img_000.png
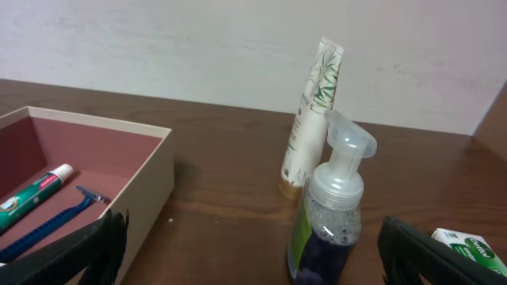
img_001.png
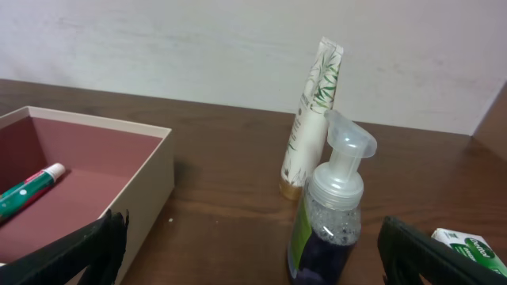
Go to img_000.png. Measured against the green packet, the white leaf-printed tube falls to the left in the image.
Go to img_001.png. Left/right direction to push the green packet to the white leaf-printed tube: left.
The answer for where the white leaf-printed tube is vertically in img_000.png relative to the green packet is up.
